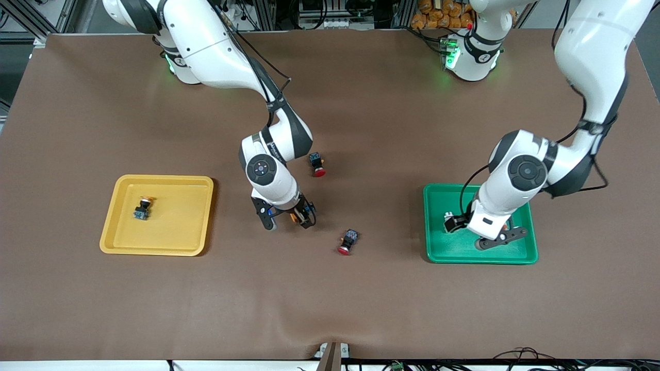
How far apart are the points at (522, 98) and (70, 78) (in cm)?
171.0
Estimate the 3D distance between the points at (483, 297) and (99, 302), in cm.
115.2
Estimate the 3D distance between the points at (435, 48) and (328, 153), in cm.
61.3
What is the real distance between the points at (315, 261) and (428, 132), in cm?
59.8
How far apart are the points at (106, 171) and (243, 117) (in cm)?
50.3
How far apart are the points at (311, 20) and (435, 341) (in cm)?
201.7
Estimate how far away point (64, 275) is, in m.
1.039
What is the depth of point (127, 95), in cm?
127.2
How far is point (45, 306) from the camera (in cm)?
100.8
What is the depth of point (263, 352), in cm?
95.6
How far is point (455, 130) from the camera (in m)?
1.190
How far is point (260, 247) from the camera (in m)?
1.065
